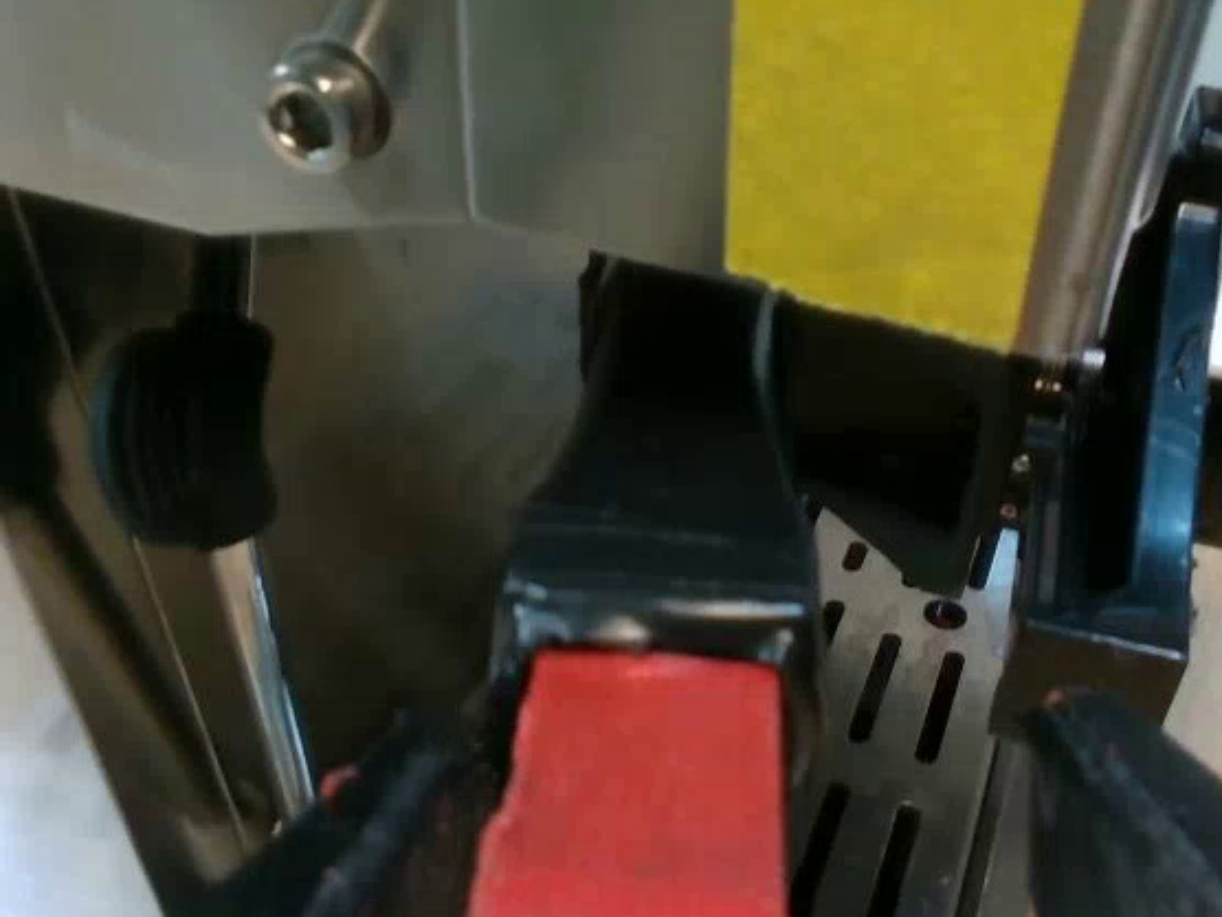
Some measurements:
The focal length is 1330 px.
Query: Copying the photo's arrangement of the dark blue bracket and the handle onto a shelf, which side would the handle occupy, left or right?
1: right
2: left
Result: 2: left
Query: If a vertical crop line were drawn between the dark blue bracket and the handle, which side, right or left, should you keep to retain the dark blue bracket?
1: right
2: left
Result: 1: right
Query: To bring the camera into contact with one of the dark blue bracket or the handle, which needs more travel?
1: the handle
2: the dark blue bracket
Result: 2: the dark blue bracket
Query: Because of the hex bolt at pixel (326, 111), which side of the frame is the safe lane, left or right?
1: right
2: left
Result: 1: right
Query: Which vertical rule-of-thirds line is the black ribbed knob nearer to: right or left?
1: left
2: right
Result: 1: left
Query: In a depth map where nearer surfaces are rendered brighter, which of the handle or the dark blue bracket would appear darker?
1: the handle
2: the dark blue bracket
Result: 2: the dark blue bracket
